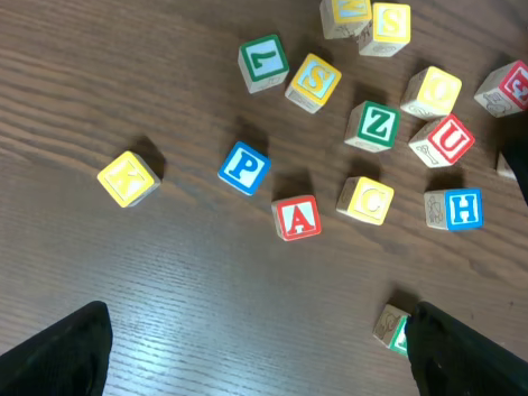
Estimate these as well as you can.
[request] To stack the blue block near (247, 165) on top of the cube near (127, 177), which way across the picture must the blue block near (247, 165) be moved, left or right? Return JSON.
[reply] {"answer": "left"}
[request] If the blue block near (247, 165) were pushed toward the left edge of the photo, would it get horizontally farther from the cube near (127, 177)? Return JSON.
[reply] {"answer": "no"}
